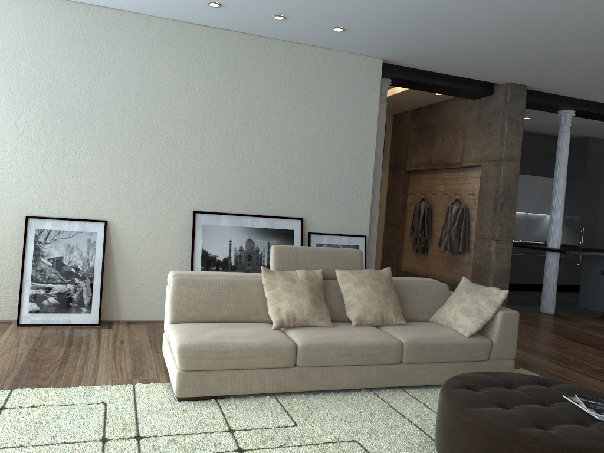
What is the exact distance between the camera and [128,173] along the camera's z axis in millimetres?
5085

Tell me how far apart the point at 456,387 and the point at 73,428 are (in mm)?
2036

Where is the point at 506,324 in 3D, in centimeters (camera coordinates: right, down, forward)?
(156, 74, 397)

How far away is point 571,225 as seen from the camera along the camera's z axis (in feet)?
33.5

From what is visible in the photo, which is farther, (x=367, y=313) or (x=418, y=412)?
(x=367, y=313)

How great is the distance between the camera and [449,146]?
762 cm

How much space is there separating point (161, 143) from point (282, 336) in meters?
2.60

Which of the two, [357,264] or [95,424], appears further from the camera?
[357,264]

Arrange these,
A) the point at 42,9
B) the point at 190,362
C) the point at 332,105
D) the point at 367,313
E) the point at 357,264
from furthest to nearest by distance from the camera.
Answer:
the point at 332,105, the point at 42,9, the point at 357,264, the point at 367,313, the point at 190,362

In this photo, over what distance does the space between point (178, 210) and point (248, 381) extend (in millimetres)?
2436

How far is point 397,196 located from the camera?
8.95 meters

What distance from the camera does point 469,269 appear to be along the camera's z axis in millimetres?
7208

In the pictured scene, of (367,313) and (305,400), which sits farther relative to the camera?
(367,313)

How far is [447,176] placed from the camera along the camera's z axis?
25.6 feet

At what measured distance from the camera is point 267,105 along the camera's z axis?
5.50 meters

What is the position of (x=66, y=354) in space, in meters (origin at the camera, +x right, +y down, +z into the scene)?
(-1.81, 0.98, 4.01)

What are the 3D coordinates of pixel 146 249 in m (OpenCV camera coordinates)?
(-1.54, 0.23, 5.19)

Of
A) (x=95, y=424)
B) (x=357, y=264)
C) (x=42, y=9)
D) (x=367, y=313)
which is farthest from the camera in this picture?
(x=42, y=9)

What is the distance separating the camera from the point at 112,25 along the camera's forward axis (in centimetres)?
496

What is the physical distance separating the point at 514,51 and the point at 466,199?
8.09 ft

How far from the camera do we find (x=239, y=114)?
17.8 ft

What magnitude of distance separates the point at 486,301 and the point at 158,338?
2799mm

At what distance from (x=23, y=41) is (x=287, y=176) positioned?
2765 millimetres
